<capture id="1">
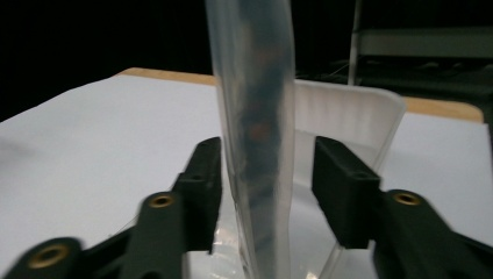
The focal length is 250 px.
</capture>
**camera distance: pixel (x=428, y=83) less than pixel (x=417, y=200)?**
No

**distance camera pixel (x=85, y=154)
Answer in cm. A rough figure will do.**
37cm

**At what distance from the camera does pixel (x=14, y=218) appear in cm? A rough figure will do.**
29cm

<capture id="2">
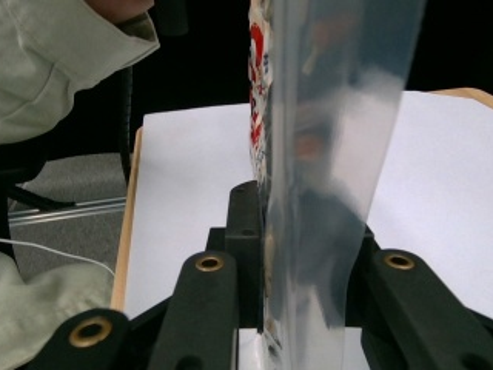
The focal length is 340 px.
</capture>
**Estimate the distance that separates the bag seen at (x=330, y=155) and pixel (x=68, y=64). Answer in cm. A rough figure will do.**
30cm

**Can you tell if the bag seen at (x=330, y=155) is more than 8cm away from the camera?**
No

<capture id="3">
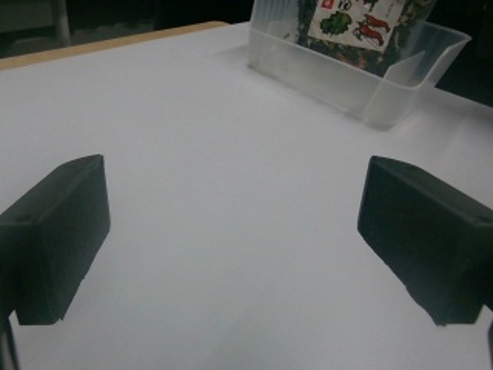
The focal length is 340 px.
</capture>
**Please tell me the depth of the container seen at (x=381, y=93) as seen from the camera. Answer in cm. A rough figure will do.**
37cm

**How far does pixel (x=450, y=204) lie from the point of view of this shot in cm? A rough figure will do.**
8cm

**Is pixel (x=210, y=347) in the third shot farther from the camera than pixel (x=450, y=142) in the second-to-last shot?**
No

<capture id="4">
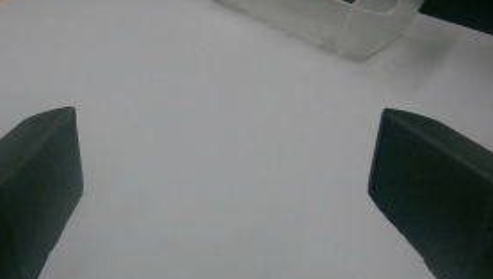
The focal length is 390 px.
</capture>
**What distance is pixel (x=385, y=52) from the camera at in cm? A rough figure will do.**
45cm

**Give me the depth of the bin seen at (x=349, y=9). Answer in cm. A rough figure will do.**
39cm

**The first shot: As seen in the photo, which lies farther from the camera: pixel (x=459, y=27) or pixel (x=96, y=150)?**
Pixel (x=459, y=27)

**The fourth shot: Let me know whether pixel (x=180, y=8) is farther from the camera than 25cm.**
Yes

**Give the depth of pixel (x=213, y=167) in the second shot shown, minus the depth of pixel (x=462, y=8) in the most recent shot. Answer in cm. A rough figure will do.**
-21cm

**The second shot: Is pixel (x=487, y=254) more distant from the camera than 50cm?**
No

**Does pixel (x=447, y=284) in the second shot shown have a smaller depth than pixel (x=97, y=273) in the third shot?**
No

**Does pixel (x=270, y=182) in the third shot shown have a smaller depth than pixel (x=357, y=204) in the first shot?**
No

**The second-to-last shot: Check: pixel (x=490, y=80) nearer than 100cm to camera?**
Yes

